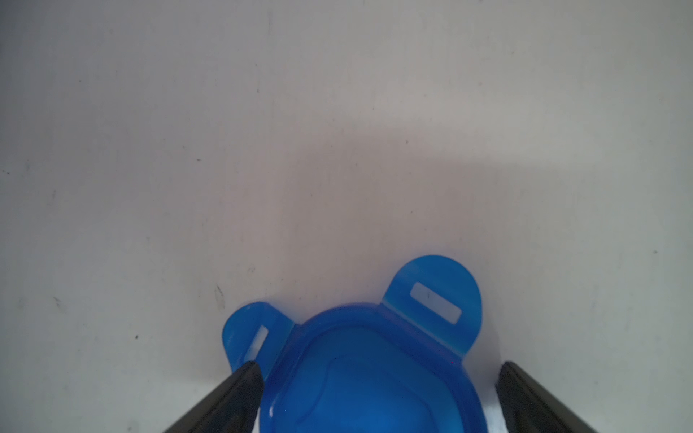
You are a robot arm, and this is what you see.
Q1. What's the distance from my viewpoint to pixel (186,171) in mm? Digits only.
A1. 104

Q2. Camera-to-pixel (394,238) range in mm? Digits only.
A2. 99

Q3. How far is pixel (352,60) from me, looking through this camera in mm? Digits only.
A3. 99

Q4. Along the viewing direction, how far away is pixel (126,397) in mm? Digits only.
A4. 107

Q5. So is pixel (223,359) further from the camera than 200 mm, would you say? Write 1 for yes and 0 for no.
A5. 0

